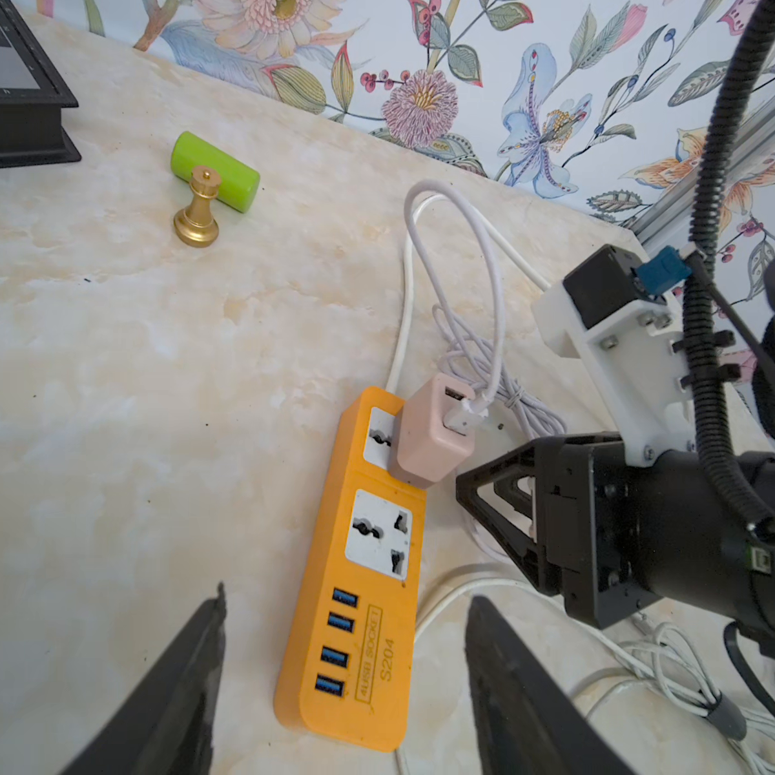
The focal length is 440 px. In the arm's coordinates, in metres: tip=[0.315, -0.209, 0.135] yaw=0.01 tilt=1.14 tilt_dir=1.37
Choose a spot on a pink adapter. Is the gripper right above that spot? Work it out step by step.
Pink adapter: at (433, 428)
Where the gripper would land: (225, 666)
Gap right in the image ≈ 0.066 m
Gap up in the image ≈ 0.087 m
Image right, in the arm's axes = (cos(yaw), sin(yaw)) = (cos(0.01), sin(0.01)) = (1.000, 0.010)
Image up, in the arm's axes = (-sin(yaw), cos(yaw)) = (-0.010, 1.000)
Move = gap right · image right + gap up · image up = 0.066 · (1.000, 0.010) + 0.087 · (-0.010, 1.000) = (0.065, 0.088) m
Target = tip + move = (0.315, -0.209) + (0.065, 0.088) = (0.380, -0.121) m
Length of the move = √(0.065² + 0.088²) = 0.109 m
Lined up (within 0.02 m)? 0.109 ≥ 0.02, so no
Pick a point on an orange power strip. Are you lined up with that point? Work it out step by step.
Orange power strip: at (358, 602)
Where the gripper would land: (225, 666)
Gap right in the image ≈ 0.047 m
Gap up in the image ≈ 0.023 m
Image right, in the arm's axes = (cos(yaw), sin(yaw)) = (cos(0.01), sin(0.01)) = (1.000, 0.010)
Image up, in the arm's axes = (-sin(yaw), cos(yaw)) = (-0.010, 1.000)
Move = gap right · image right + gap up · image up = 0.047 · (1.000, 0.010) + 0.023 · (-0.010, 1.000) = (0.047, 0.023) m
Target = tip + move = (0.315, -0.209) + (0.047, 0.023) = (0.362, -0.186) m
Length of the move = √(0.047² + 0.023²) = 0.052 m
Lined up (within 0.02 m)? 0.052 ≥ 0.02, so no
